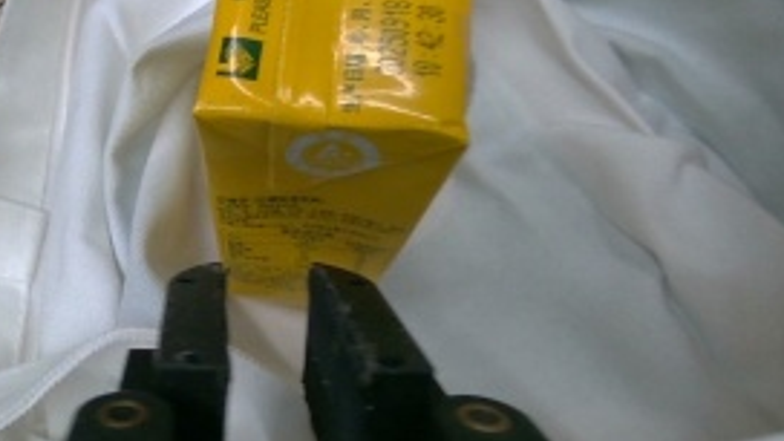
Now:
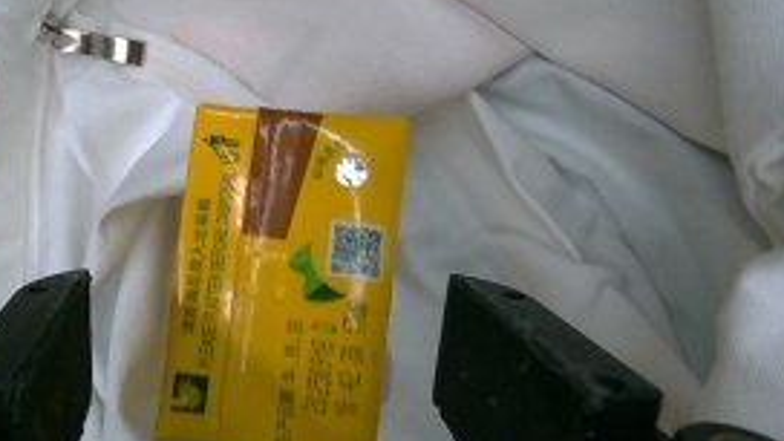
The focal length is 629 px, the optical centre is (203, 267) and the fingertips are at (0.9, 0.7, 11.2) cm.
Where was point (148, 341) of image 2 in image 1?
[179, 194]
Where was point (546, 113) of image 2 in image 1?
out of view
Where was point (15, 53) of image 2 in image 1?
out of view
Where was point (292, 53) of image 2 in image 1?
out of view
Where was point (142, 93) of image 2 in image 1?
out of view
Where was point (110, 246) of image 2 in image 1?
[144, 96]
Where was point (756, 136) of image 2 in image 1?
out of view
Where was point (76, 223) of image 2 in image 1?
[107, 83]
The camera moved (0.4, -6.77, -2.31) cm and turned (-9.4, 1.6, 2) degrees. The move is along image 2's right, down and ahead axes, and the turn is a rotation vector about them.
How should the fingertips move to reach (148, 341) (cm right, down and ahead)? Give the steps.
Same point in image 1: (179, 194)
Lens distortion: small
Without the rotation = (179, 194) rotated by (9.4, -1.6, -2) degrees = (156, 87)
Shift in y = 87 - 341 = -254 px
Pixels from centre = 87 - 267 = -180 px
Depth = (focal length × move down - pixels from centre × move ahead) / shift = (629 × (-6.77) - (-180) × (-2.31)) / (-254) = (-4258.33 - 415.8) / (-254) = -4674.13 / (-254) = 18.4 cm
Right of the camera = (x - centre x) × depth / focal length = (148 - 203) × 18.4 / 629 = -1.6 cm
Down from the camera = (y - centre y) × depth / focal length = (341 - 267) × 18.4 / 629 = 2.2 cm
Offset = (right, down, depth) - fingertips = (-1.6, 2.2, 18.4) - (0.9, 0.7, 11.2) = (-2.5, 1.5, 7.2) cm
Would the fingertips close on that exact spot? no
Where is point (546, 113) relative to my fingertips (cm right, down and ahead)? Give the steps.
Same point in image 1: out of view, so can't triangulate
Depth by eye ≈ 20.2 cm
Right of the camera = (x - centre x) × depth / focal length = (546 - 203) × 20.2 / 629 = 11.0 cm
Down from the camera = (y - centre y) × depth / focal length = (113 - 267) × 20.2 / 629 = -4.9 cm
Offset = (right, down, depth) - fingertips = (11.0, -4.9, 20.2) - (0.9, 0.7, 11.2) = (10.1, -5.6, 9.0) cm
Would the fingertips close on that exact spot? no
